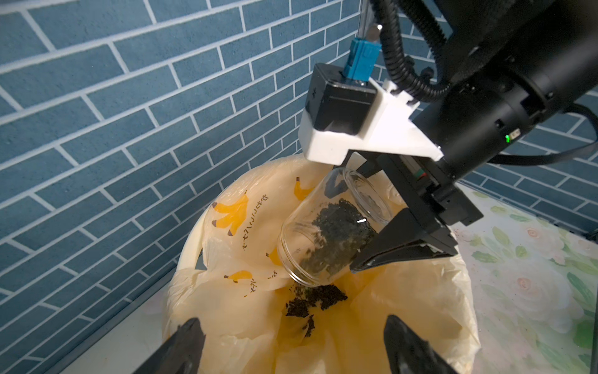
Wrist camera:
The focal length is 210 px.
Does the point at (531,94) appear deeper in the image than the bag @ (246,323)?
no
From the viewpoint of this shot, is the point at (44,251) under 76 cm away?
yes
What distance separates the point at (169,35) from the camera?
32.0 cm
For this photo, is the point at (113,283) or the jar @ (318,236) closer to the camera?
the jar @ (318,236)
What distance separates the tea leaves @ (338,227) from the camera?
18.8 cm
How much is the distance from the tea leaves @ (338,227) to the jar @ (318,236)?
2.1 cm
